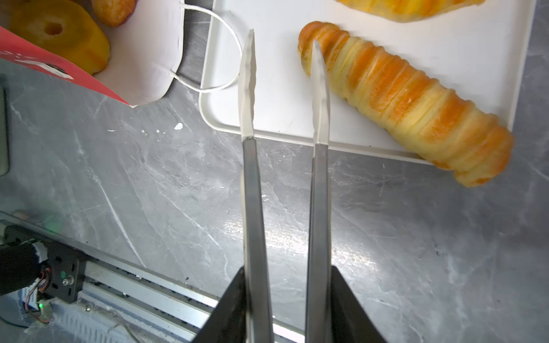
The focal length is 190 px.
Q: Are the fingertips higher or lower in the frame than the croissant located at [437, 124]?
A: lower
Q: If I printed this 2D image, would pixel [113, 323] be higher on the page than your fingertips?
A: no
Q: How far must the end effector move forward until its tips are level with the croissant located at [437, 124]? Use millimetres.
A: 88
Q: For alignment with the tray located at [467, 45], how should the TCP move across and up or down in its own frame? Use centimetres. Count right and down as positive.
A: (16.6, -10.0)
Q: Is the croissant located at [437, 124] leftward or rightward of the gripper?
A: right
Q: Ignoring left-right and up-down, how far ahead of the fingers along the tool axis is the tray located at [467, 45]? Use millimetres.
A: 139
